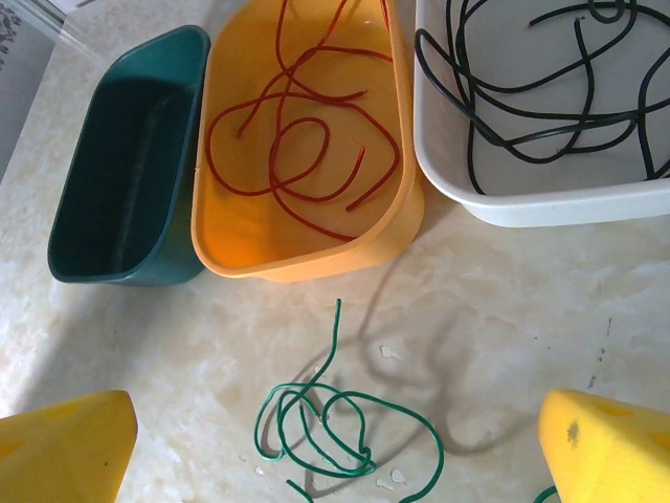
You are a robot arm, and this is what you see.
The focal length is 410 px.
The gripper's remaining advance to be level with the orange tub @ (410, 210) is 0.16 meters.
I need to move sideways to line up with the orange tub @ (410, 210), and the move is 0.04 meters right.
